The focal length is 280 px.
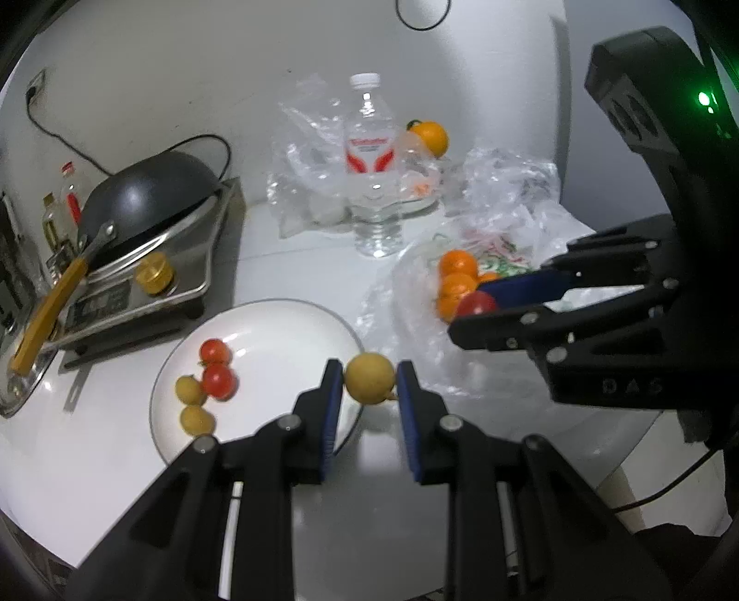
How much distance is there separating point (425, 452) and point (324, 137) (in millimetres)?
354

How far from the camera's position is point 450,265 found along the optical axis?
0.27m

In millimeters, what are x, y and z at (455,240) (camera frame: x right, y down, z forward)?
(102, -68, 316)

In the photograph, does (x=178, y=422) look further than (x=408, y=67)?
No

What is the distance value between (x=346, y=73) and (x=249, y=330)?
581 mm

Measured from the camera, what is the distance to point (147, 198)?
29.0cm

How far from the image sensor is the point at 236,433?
173mm

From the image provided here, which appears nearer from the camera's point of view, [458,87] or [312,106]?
[312,106]

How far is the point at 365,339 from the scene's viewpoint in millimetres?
240

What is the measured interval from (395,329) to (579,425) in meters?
0.18

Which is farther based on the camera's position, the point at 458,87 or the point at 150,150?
the point at 458,87

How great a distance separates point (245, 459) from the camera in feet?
0.21

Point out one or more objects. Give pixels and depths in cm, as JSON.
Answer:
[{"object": "small yellow fruits", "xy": [189, 389], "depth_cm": 18.0}, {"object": "small yellow-brown fruit", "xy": [372, 378], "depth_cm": 11.7}, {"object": "white plate", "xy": [285, 324], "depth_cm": 24.5}]

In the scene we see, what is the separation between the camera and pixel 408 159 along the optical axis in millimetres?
418

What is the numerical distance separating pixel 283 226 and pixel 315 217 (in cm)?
5.3

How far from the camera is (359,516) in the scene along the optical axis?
13.4 cm

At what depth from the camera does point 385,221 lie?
1.097 feet

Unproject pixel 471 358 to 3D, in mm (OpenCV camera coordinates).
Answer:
(85, 50, 219)
